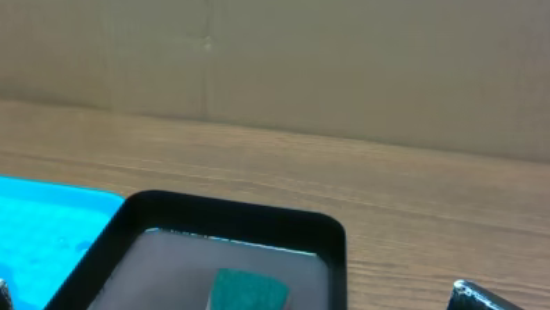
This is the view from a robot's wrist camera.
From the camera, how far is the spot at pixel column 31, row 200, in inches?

17.1 in

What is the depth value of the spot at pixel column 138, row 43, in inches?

24.1 in

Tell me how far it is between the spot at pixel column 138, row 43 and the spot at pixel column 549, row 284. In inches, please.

21.1 in

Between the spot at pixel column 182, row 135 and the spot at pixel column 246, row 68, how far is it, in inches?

4.9 in

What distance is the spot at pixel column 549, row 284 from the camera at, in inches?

15.7 in

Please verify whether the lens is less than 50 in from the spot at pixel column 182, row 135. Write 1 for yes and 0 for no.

1

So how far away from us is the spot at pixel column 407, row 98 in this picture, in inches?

23.7 in

